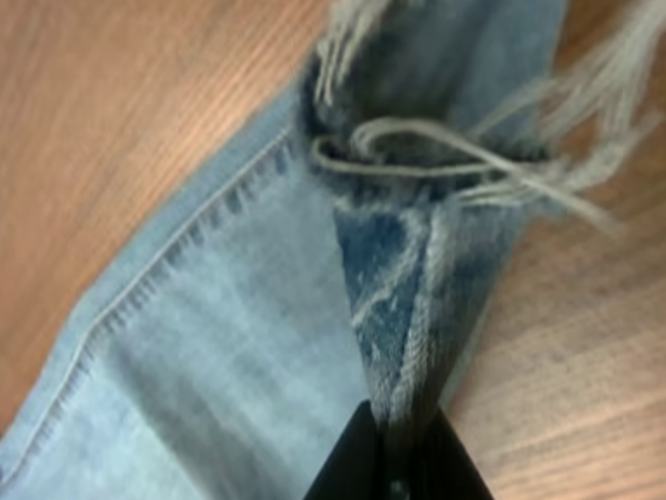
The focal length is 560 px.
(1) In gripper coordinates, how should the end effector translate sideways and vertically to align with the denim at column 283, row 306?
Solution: left by 0.043 metres; down by 0.048 metres
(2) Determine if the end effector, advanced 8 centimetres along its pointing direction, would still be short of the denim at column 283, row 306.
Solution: yes
